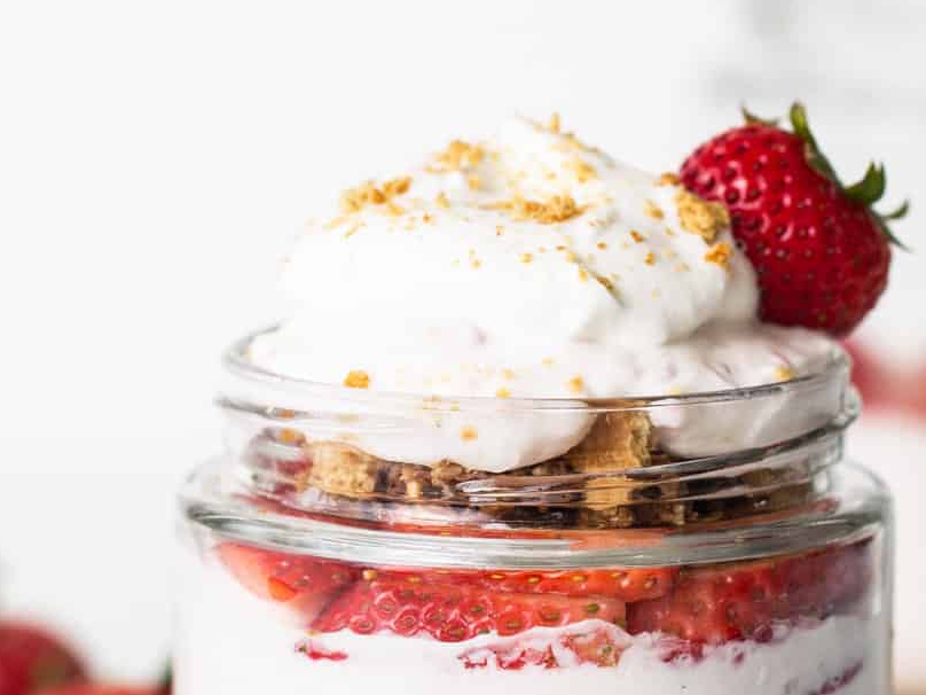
### How long would the whipped cream swirl be if I held it up to a ruler? Answer in a sentence.
The actual length of the whipped cream swirl is close to 60 mm.

### Camera-to-whipped cream swirl range? Answer in a sentence.
The image puts the whipped cream swirl at a depth of 399 mm.

